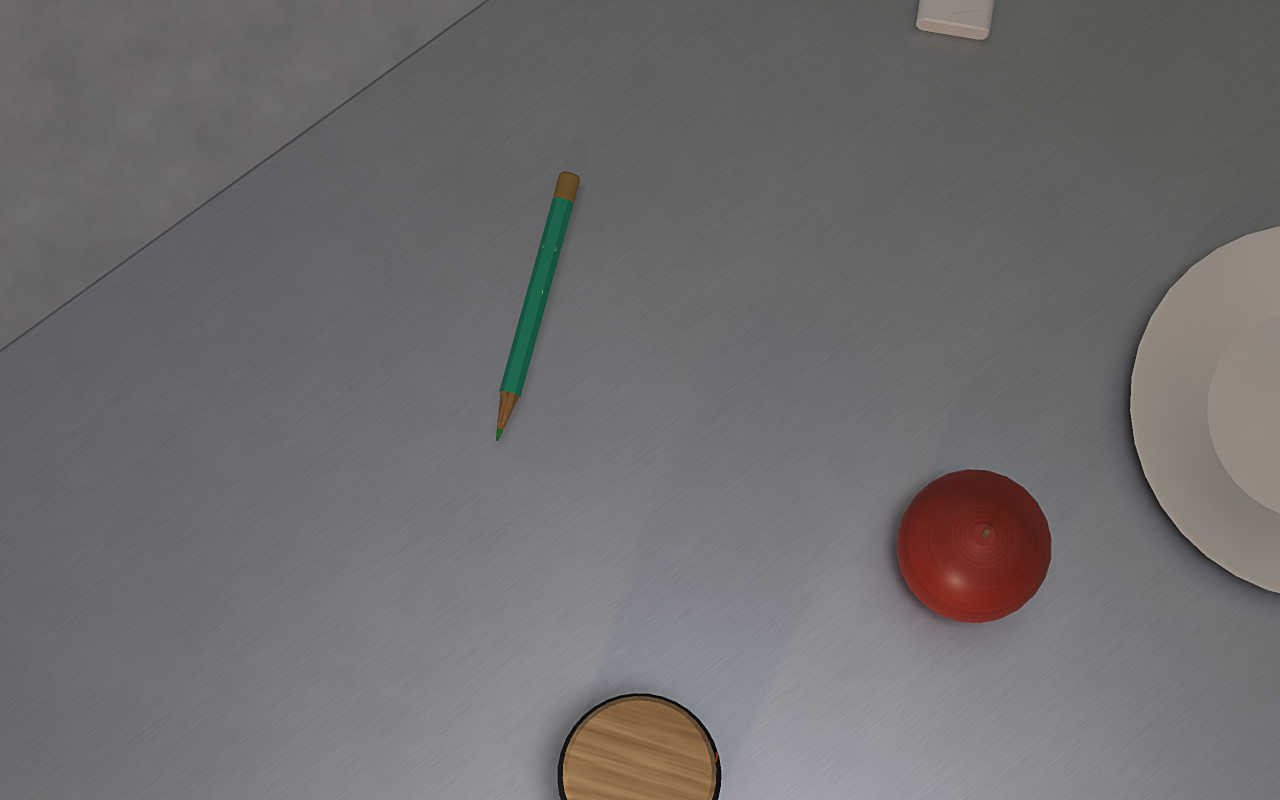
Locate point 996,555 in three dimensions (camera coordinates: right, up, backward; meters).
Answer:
(0.162, -0.070, -1.108)

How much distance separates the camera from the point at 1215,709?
45.63 inches

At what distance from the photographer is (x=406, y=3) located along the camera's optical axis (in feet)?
6.370

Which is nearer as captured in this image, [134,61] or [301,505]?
[301,505]

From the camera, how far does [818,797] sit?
3.772 ft

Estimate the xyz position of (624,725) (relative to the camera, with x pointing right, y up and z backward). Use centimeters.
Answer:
(-0.7, -13.9, -104.7)

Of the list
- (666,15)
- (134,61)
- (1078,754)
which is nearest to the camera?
(1078,754)

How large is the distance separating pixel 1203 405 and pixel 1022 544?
13.8 cm

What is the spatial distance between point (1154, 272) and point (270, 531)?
1.475ft

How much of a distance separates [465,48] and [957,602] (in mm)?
371

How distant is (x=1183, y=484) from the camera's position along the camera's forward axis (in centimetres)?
116.8

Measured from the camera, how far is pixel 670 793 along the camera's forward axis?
3.415ft

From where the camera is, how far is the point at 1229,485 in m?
1.175

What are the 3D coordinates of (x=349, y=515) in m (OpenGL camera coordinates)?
(-0.140, -0.056, -1.176)

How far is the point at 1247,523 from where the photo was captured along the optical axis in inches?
45.95

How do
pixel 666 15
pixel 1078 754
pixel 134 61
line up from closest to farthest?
pixel 1078 754
pixel 666 15
pixel 134 61

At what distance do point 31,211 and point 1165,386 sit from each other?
3.406ft

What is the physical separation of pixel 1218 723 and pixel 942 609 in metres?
0.149

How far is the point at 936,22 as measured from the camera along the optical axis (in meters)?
1.213

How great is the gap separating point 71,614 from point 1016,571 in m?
0.446

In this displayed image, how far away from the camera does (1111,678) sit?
3.811 ft

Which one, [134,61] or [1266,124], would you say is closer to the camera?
[1266,124]
